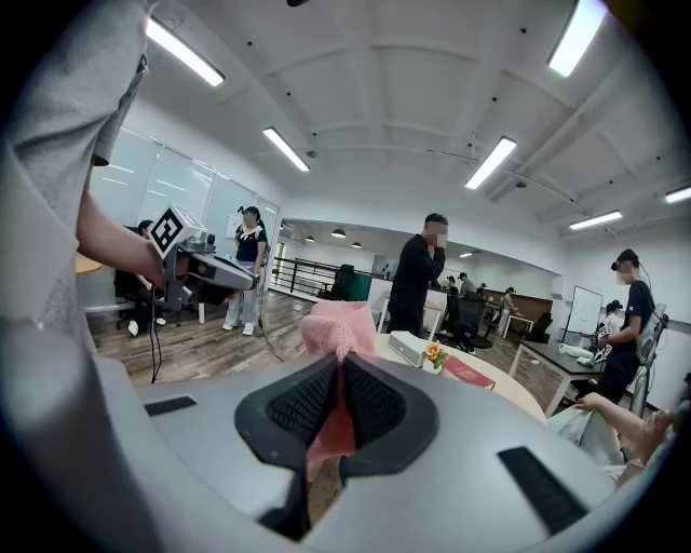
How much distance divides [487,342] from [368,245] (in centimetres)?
447.8

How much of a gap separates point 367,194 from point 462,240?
8.210 ft

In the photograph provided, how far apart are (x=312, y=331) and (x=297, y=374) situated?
0.051 m

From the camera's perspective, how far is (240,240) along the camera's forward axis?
193.5cm

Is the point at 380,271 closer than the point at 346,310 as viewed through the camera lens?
No

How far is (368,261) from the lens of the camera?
5.655m

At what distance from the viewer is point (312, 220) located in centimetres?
415.9

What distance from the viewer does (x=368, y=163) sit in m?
3.518

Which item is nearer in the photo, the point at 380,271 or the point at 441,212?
the point at 441,212

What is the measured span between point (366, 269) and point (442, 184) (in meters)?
3.502

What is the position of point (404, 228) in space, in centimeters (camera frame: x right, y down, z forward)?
(134.8, -104.3, 356.1)

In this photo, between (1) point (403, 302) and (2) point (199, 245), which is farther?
(1) point (403, 302)

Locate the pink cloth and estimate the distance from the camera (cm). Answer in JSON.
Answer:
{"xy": [337, 331], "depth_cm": 11.6}

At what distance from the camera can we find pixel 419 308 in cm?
125.5

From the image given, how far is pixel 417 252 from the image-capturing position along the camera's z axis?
121.6cm

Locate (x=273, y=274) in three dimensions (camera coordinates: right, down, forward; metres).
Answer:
(-2.249, 0.039, 4.832)

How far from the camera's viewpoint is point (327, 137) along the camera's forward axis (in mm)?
2904

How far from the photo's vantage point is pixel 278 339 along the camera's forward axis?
204.4 cm
